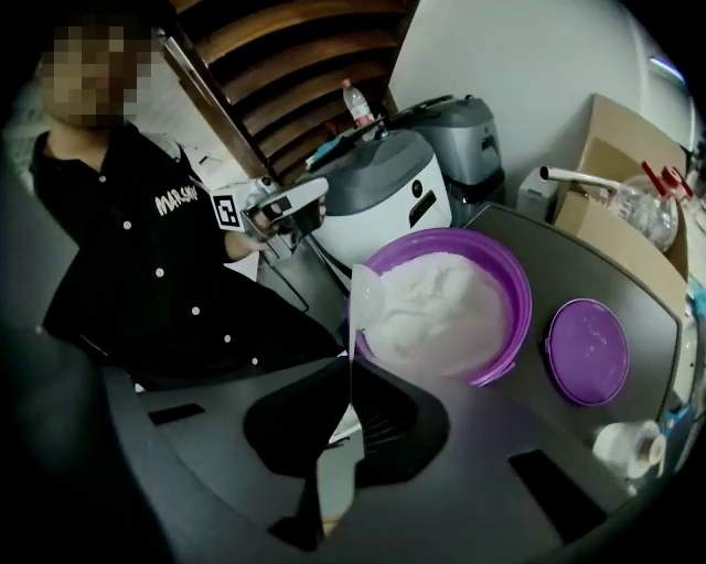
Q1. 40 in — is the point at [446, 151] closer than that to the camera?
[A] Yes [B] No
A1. [A] Yes

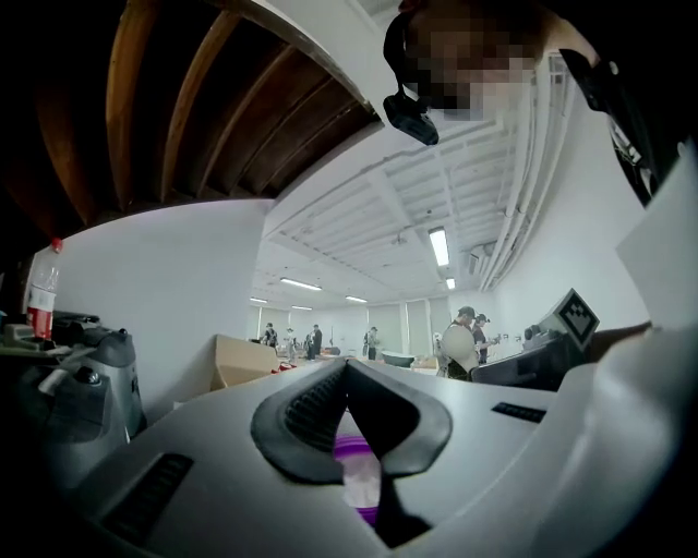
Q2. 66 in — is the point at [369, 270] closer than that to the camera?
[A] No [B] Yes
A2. [A] No

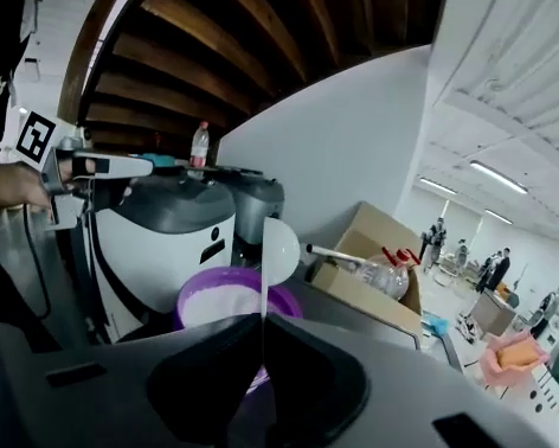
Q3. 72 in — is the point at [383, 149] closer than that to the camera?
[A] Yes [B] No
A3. [A] Yes

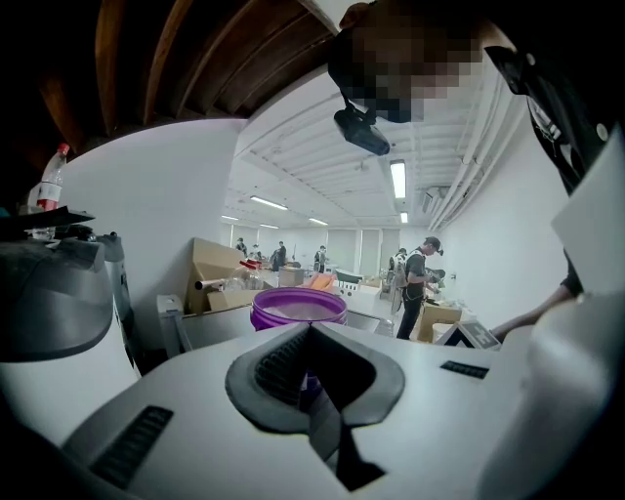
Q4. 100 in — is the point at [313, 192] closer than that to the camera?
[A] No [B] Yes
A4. [A] No

